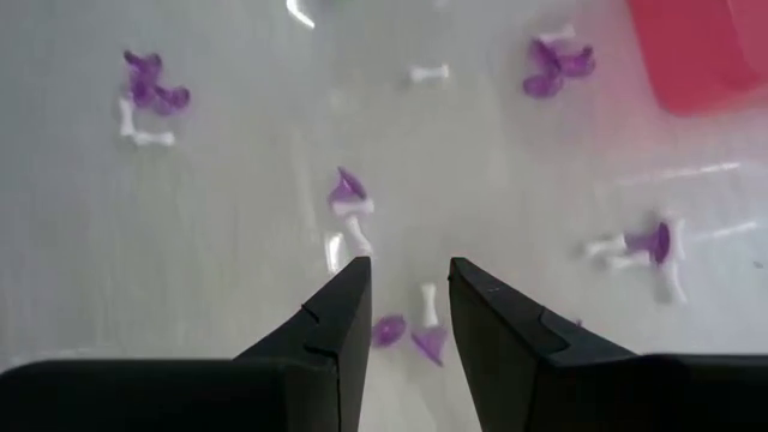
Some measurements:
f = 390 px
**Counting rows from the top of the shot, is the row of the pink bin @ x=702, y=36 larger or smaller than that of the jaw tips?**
Smaller.

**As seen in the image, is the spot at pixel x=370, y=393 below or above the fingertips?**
Below.

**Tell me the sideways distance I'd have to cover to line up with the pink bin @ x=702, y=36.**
Right: 15.1 cm.

